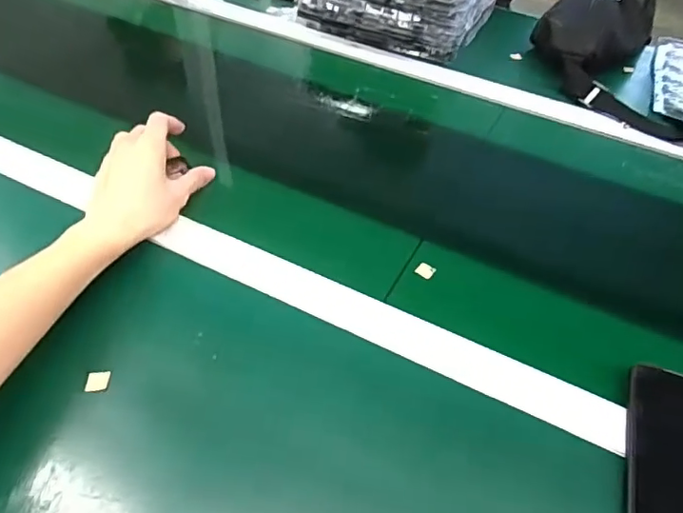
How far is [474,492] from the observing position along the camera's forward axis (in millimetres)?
427

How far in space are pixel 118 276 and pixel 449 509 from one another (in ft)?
1.111

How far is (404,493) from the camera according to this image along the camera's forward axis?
45.2cm

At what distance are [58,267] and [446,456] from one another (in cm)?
34.2

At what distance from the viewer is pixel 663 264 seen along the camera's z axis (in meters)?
1.072

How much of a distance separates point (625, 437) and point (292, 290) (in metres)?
0.297

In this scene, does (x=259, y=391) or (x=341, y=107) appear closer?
(x=259, y=391)

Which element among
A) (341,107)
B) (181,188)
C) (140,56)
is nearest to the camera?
(181,188)

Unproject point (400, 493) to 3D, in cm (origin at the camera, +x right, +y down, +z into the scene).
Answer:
(5.1, 20.3, 45.4)

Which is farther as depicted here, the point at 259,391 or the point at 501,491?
the point at 259,391

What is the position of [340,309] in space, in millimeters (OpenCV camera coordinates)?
(0, 49, 485)

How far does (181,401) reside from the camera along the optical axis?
0.443 metres

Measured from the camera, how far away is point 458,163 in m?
0.880

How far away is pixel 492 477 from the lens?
42.2 cm

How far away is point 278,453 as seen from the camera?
466 millimetres

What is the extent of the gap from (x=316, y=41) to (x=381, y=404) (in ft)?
1.949

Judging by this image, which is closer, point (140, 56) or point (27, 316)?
point (27, 316)

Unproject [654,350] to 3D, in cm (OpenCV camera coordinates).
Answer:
(29.6, 8.9, 48.6)

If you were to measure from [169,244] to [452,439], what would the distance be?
31.1 cm

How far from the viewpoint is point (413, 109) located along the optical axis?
0.884 metres

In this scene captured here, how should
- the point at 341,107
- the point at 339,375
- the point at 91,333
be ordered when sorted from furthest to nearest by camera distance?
the point at 341,107, the point at 339,375, the point at 91,333

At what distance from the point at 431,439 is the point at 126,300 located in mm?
280

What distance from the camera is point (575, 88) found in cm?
73.2
